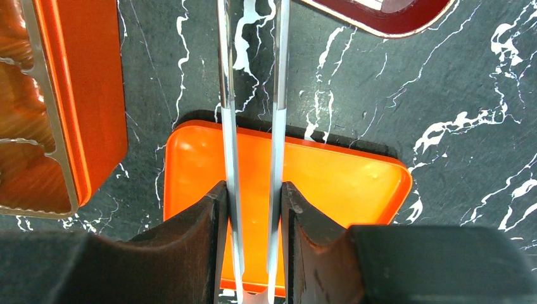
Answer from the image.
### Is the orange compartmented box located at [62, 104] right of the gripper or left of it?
Going by the photo, left.

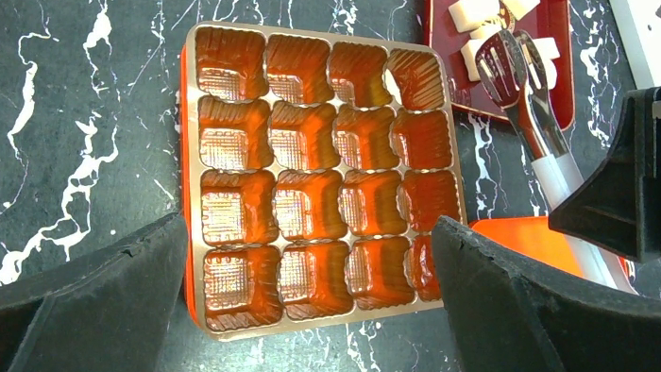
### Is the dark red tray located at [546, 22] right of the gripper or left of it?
Going by the photo, right.

